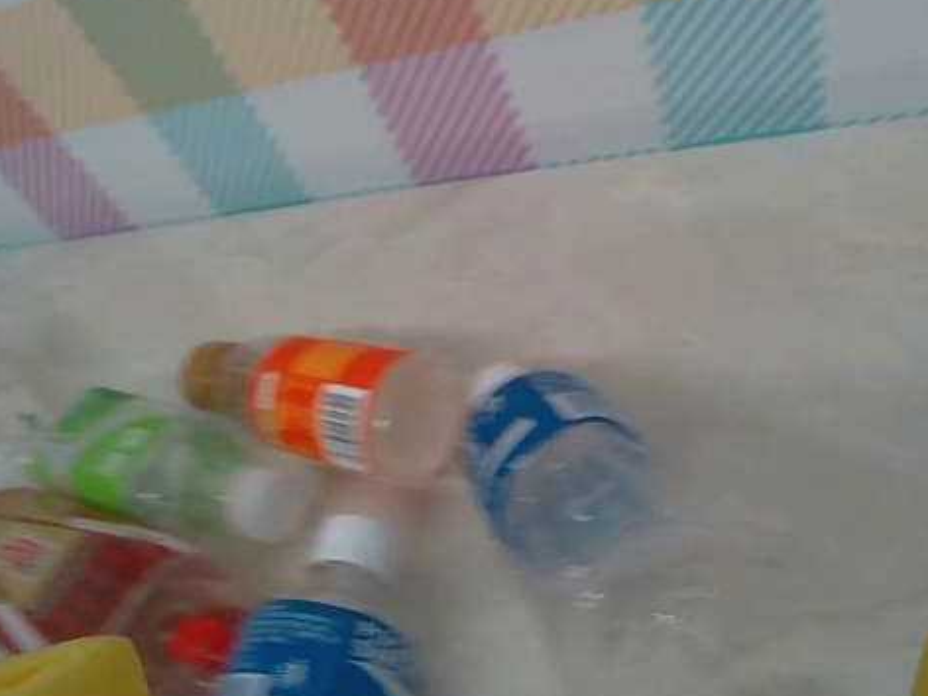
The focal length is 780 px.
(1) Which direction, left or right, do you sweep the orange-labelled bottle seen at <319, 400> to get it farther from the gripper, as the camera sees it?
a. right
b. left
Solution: b
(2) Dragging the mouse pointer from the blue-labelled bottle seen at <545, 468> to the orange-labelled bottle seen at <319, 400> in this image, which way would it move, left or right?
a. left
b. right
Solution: a
